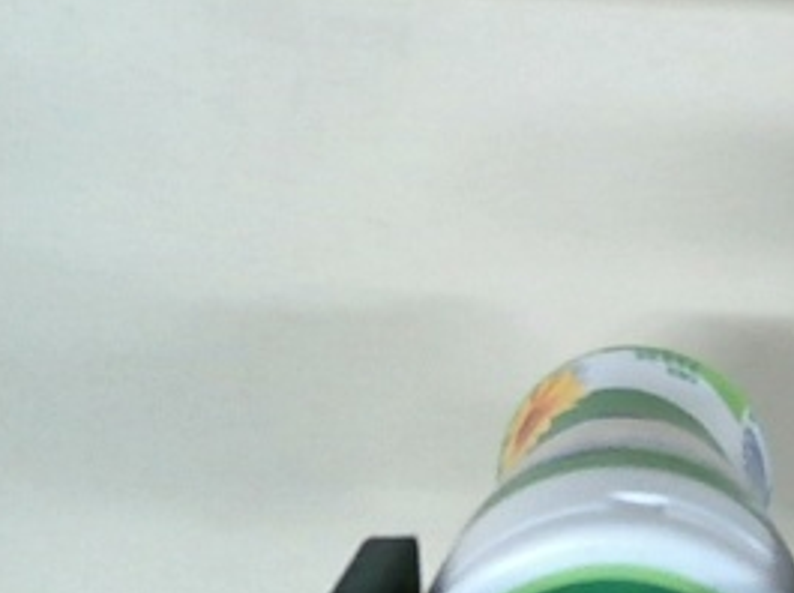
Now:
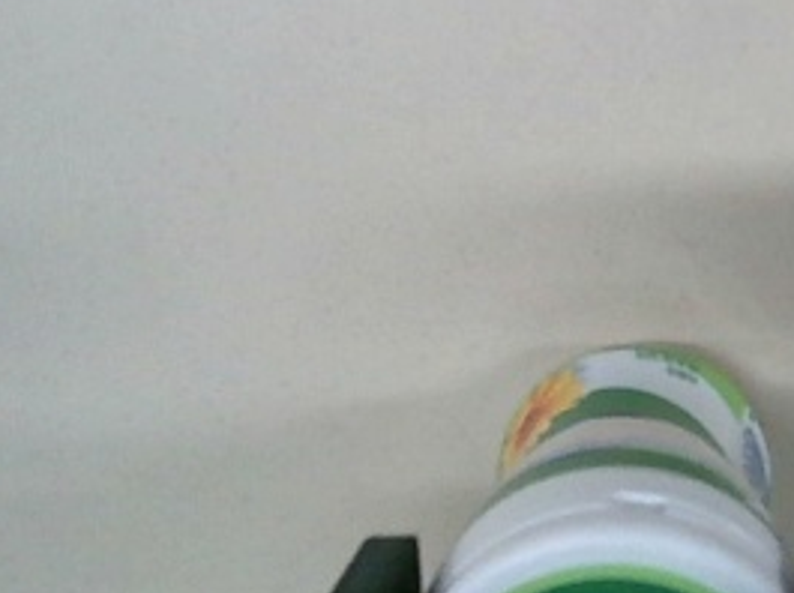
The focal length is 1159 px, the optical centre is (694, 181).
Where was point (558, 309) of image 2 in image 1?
[174, 337]
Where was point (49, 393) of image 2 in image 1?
out of view
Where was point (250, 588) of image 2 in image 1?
out of view
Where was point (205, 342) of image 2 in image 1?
out of view
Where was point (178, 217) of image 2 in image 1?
out of view
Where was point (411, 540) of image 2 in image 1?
on the gripper
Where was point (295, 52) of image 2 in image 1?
out of view
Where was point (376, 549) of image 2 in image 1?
on the gripper
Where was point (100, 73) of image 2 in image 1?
out of view
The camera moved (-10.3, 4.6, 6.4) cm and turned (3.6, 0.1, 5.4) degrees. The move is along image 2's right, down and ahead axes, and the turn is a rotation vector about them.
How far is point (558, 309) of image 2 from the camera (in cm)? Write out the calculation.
Same point in image 1: (174, 337)
Lens distortion: small
With the camera's turn undone = (174, 337) rotated by (-3.6, -0.1, -5.4) degrees = (186, 461)
Shift in x = 186 - 558 = -372 px
Pixels from centre = 186 - 694 = -508 px
Depth = (focal length * move right - pixels from centre * move ahead) / shift = (1159 * (-10.3) - (-508) * 6.4) / (-372) = (-11937.7 - (-3251.2)) / (-372) = -8686.5 / (-372) = 23.4 cm
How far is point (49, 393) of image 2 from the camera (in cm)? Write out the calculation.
Same point in image 1: out of view, so can't triangulate
Depth: about 23.4 cm
